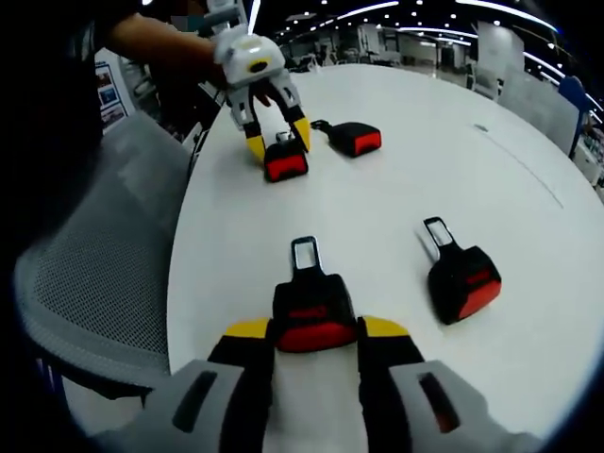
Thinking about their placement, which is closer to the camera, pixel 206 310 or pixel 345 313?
pixel 345 313

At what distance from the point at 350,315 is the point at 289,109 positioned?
0.254 m

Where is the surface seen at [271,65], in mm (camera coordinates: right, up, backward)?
(-46, 202, -177)

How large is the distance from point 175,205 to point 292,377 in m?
0.311

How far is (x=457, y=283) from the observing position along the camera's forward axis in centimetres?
9.7

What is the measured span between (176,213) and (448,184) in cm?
39.2

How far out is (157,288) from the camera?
7.11 inches

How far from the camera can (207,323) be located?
0.139m

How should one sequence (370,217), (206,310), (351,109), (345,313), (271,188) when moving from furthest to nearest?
(351,109)
(271,188)
(370,217)
(206,310)
(345,313)

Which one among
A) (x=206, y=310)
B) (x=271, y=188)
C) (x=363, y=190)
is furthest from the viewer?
(x=271, y=188)

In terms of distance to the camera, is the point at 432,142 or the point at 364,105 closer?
the point at 432,142

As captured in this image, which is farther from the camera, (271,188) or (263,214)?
(271,188)

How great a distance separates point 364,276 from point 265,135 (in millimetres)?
325

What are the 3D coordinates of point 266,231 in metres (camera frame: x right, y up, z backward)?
(-0.041, 0.000, -0.189)

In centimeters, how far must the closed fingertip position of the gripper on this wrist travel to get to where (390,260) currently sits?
7.5

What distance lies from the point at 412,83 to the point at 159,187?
0.906 meters

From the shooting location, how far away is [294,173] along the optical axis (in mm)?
230

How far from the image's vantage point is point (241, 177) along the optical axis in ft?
0.861

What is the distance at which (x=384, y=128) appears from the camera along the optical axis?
0.945ft

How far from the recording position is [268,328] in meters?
0.095

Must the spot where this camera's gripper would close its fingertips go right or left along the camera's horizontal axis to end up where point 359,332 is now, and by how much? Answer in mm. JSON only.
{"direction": "right", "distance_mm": 23}

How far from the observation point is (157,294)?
175mm

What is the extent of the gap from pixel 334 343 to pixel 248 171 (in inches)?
9.72

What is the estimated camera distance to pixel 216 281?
16.3 centimetres

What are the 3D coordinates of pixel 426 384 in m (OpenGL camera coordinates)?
(0.040, -0.053, -0.044)

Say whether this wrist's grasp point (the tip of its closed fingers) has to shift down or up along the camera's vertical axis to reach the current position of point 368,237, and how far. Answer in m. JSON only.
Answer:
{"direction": "up", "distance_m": 0.057}

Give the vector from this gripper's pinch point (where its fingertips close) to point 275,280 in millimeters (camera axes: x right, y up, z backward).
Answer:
(-31, 23, -29)
